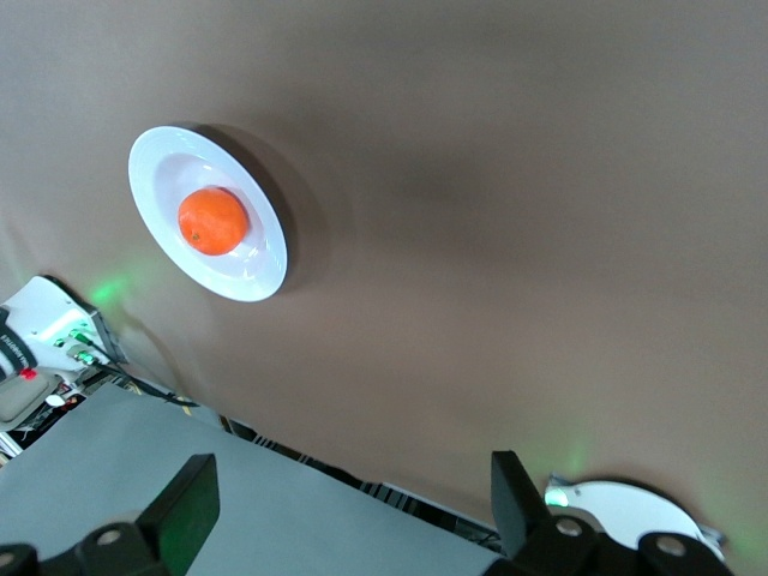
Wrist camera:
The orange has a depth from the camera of 48.8 centimeters.
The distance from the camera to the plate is 50.2 centimeters.
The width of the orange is 7.2 centimeters.
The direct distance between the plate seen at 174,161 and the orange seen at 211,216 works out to 7.9 centimeters.
